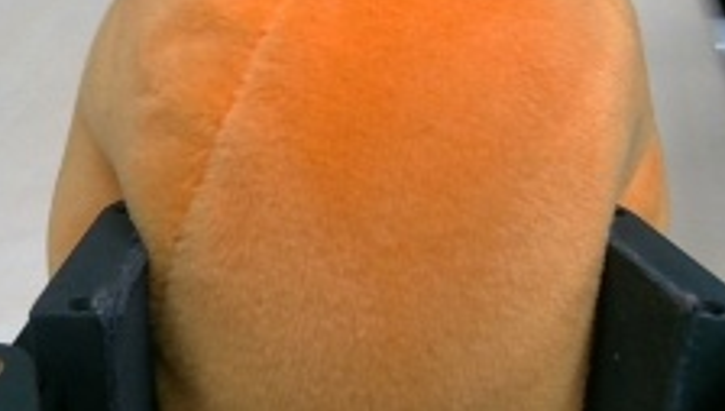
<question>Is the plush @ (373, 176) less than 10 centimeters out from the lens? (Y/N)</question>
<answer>Y</answer>
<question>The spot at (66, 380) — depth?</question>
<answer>Somewhere near 6.6 centimeters.</answer>
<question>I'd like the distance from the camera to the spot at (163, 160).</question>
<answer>That's 7.7 centimeters.</answer>
